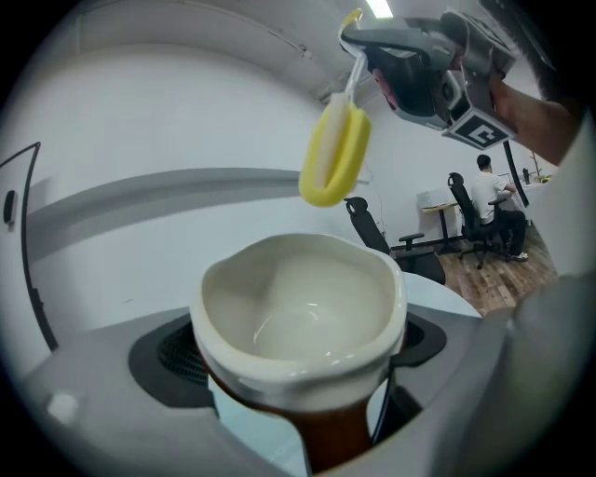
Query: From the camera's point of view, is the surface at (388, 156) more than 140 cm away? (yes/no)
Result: yes
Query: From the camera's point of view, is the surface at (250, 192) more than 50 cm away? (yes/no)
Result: yes
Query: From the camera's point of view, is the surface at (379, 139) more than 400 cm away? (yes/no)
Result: no
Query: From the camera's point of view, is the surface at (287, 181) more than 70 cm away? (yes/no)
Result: yes
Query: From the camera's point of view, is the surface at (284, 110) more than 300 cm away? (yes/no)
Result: no
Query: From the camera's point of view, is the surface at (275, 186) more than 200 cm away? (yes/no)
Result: no
